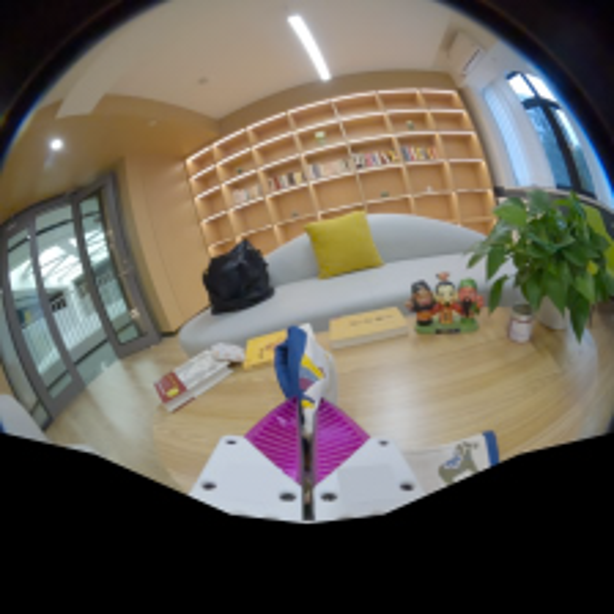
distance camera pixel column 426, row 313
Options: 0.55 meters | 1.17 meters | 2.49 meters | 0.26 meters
0.55 meters

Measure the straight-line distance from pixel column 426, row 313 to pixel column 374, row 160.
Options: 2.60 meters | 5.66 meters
2.60 meters

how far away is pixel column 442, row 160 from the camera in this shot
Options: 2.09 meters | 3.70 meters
2.09 meters

